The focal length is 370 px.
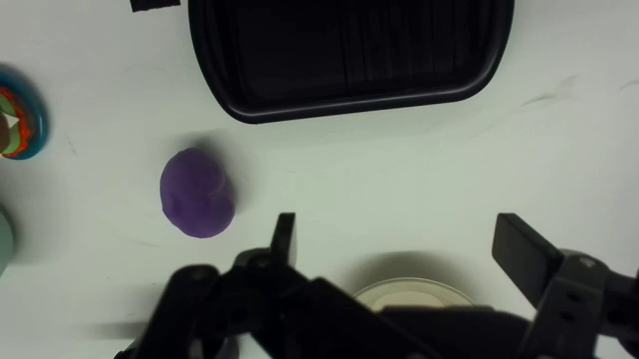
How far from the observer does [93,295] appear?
1.516 ft

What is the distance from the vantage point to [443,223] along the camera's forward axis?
360 mm

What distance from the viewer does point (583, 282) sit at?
0.101 metres

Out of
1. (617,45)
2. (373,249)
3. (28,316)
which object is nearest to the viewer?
(617,45)

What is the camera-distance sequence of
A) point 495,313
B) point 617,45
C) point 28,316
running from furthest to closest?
point 28,316, point 617,45, point 495,313

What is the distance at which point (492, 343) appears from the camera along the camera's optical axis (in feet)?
0.280

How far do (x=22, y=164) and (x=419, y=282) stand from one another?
45.3 centimetres

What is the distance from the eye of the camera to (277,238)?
13.1cm

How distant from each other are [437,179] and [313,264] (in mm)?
158

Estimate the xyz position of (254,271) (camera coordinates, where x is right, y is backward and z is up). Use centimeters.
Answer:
(-2.0, -11.1, -2.8)

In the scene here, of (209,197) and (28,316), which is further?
(28,316)

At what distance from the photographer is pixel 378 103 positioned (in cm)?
30.8

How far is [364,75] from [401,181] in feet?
0.348

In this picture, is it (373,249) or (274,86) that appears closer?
(274,86)

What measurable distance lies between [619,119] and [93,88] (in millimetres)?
486

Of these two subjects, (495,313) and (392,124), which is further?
(392,124)

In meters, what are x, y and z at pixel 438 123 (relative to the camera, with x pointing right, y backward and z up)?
(0.105, -0.331, 0.052)

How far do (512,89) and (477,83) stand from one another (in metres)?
0.044

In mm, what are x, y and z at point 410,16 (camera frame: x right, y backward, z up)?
(73, -304, 137)

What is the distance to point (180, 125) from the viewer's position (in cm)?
36.9

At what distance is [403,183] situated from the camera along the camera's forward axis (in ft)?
1.160

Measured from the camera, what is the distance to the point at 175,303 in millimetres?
96

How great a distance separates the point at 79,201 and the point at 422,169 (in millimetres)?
380
